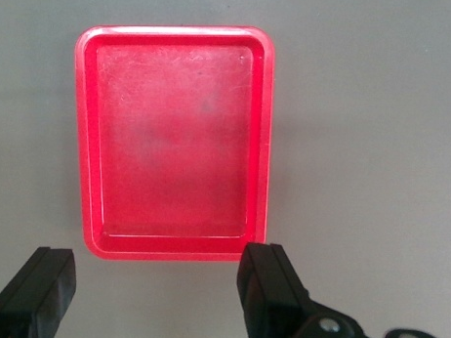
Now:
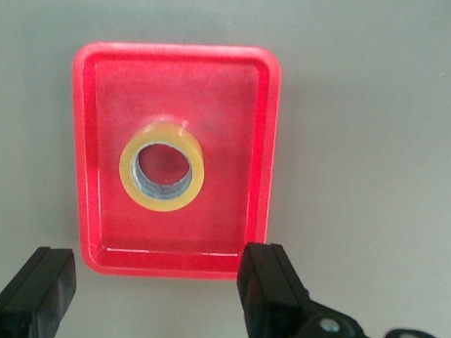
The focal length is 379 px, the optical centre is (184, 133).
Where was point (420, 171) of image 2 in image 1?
[413, 146]
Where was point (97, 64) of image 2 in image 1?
[98, 49]
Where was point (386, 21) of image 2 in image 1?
[371, 2]
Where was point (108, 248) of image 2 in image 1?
[111, 234]
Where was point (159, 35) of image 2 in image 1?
[157, 20]
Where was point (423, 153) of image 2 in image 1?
[415, 129]
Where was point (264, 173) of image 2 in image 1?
[262, 151]
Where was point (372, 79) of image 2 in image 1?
[362, 57]
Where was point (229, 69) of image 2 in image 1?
[225, 51]
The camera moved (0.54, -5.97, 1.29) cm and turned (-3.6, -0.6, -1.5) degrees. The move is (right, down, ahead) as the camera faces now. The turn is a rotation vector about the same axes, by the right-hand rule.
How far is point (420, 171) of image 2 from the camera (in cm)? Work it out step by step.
In image 1: (413, 146)
Lens distortion: small
Without the rotation = (413, 146) rotated by (3.6, 0.6, 1.5) degrees = (418, 128)
Disparity in y = 128 - 171 = -43 px
Pixels from centre = 128 - 133 = -5 px
Depth = (focal length · move down - pixels from centre · move ahead) / disparity = (379 · (-5.97) - (-5) · 1.29) / (-43) = (-2262.63 - (-6.45)) / (-43) = -2256.18 / (-43) = 52.5 cm
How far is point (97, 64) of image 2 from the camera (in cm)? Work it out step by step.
In image 1: (98, 49)
Lens distortion: small
Without the rotation = (98, 49) rotated by (3.6, 0.6, 1.5) degrees = (103, 22)
Disparity in y = 22 - 64 = -42 px
Pixels from centre = 22 - 133 = -111 px
Depth = (focal length · move down - pixels from centre · move ahead) / disparity = (379 · (-5.97) - (-111) · 1.29) / (-42) = (-2262.63 - (-143.19)) / (-42) = -2119.44 / (-42) = 50.5 cm
